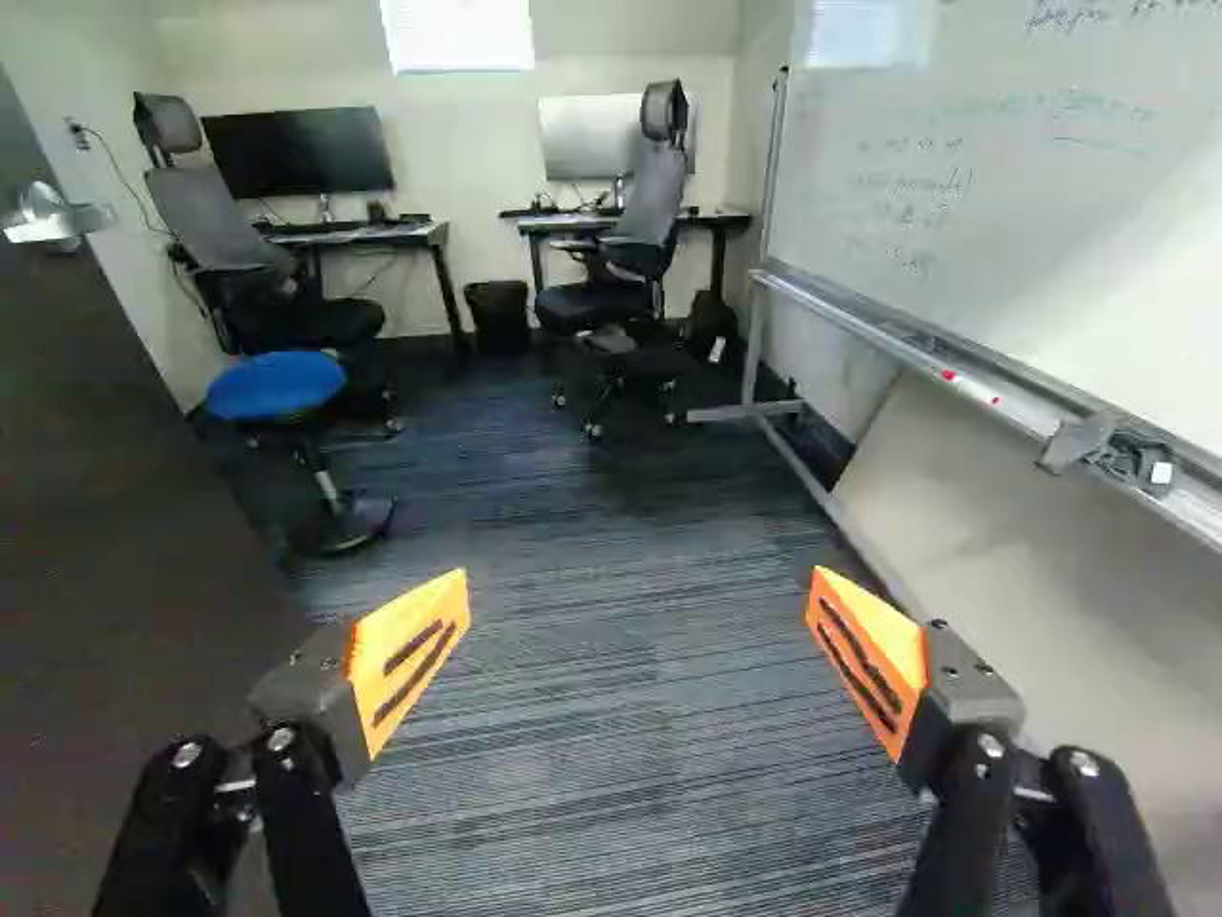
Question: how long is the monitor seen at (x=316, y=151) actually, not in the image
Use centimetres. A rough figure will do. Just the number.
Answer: 79

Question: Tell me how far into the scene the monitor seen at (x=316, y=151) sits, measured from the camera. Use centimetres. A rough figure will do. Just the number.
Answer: 220

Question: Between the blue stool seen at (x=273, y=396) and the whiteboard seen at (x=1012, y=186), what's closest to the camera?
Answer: whiteboard

